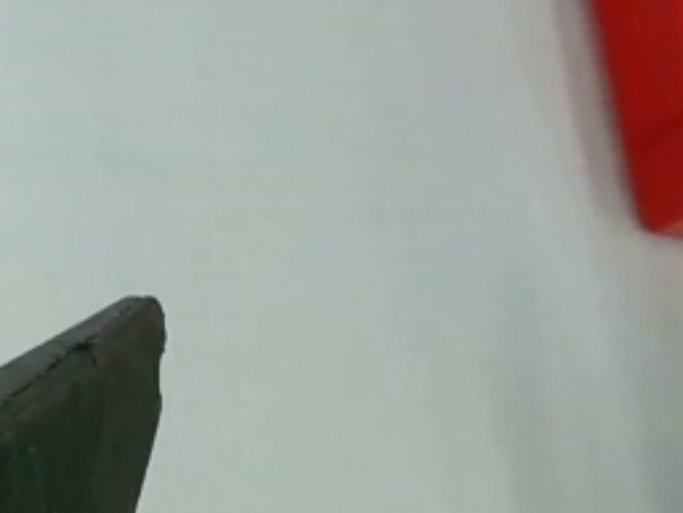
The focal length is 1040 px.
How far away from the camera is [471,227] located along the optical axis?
55.9cm

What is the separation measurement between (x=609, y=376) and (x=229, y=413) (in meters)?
0.236

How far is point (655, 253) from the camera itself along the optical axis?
63.5 centimetres

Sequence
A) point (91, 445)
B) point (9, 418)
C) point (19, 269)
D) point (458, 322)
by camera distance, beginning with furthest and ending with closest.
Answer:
point (458, 322), point (19, 269), point (91, 445), point (9, 418)

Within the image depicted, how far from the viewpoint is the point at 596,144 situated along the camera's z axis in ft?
2.083

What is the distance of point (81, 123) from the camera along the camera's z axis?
0.456 m

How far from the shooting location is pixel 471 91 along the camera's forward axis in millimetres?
590

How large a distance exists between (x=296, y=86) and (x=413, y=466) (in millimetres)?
194

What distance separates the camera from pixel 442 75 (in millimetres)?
582

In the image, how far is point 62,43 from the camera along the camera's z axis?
0.462 metres

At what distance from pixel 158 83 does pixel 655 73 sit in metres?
0.329

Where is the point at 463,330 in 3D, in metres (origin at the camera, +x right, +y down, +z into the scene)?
(0.064, 0.038, 0.535)

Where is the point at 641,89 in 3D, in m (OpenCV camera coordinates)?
(0.194, -0.108, 0.650)

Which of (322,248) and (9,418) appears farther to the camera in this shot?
(322,248)

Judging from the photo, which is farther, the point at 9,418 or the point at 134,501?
the point at 134,501

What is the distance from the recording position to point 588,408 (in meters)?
0.567

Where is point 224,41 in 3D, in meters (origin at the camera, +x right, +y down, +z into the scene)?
(-0.056, -0.105, 0.509)

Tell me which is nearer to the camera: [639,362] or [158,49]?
[158,49]

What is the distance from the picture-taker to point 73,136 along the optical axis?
17.84 inches

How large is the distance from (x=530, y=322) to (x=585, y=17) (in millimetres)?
232

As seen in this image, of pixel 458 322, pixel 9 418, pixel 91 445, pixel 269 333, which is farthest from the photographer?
pixel 458 322

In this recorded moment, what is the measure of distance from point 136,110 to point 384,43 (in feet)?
0.506

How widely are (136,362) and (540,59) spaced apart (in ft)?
1.738
